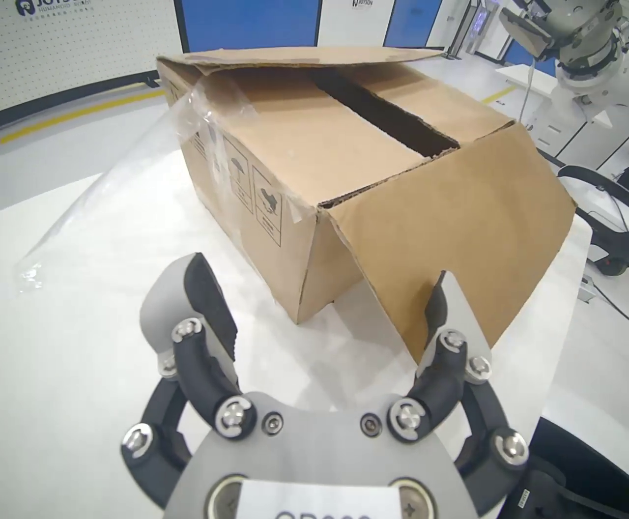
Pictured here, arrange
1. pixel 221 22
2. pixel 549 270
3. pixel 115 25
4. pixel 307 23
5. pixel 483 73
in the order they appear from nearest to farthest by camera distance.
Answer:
pixel 549 270, pixel 115 25, pixel 221 22, pixel 307 23, pixel 483 73

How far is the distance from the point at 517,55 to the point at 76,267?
8.308 m

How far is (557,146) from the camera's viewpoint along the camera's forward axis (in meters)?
2.072

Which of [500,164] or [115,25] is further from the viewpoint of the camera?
[115,25]

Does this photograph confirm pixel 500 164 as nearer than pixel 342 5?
Yes

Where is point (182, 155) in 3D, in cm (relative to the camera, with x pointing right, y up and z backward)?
(-23.2, 17.3, -38.0)

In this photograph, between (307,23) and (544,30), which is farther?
(307,23)

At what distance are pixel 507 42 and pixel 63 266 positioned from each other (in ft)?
27.522

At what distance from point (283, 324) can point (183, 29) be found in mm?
2477

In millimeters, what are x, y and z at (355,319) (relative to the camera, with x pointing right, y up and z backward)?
(37, -66, -257)

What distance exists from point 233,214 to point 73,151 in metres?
1.695

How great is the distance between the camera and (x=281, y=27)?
2129mm

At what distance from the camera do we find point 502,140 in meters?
0.227

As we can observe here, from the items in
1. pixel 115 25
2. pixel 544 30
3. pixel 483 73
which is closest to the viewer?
pixel 544 30

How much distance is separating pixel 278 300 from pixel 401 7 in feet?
15.102

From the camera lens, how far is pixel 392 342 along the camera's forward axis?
24.7 cm

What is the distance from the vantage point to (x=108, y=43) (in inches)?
54.19

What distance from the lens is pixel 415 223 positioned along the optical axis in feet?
0.511

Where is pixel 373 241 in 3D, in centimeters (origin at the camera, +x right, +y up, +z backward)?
(3.1, 1.0, -13.7)

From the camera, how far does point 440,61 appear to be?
4.130m

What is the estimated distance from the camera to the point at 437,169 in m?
0.175

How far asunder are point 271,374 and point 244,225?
0.141 metres

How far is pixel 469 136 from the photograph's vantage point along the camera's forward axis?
8.64 inches
